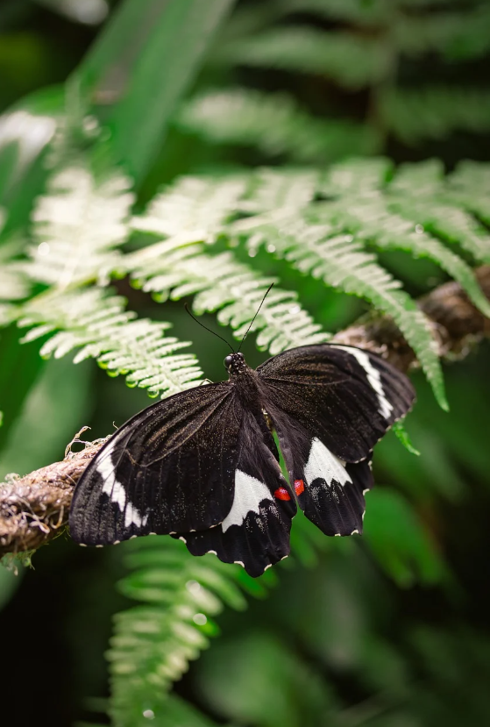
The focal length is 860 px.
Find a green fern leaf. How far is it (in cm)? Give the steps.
Pixel: (345, 268)
Opposite edges: (277, 210), (445, 400)
Span in the image = sqrt((445 - 277)^2 + (400 - 210)^2) = 254 px
Real span ≈ 8.1 cm
Distance = focal length * real span / span in the image = 860 * 8.1 / 254 = 27.4 cm
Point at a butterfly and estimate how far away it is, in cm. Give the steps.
Pixel: (237, 457)
Opposite edges: (69, 523), (414, 394)
Span in the image = sqrt((414 - 69)^2 + (523 - 394)^2) = 368 px
Real span ≈ 10.3 cm
Distance = focal length * real span / span in the image = 860 * 10.3 / 368 = 24.1 cm
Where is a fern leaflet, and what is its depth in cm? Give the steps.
Pixel: (225, 293)
Opposite edges: (138, 253), (325, 338)
Span in the image = sqrt((325 - 138)^2 + (338 - 253)^2) = 205 px
Real span ≈ 6.6 cm
Distance = focal length * real span / span in the image = 860 * 6.6 / 205 = 27.7 cm
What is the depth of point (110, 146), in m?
0.340
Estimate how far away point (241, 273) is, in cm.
27.7
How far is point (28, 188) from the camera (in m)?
0.342
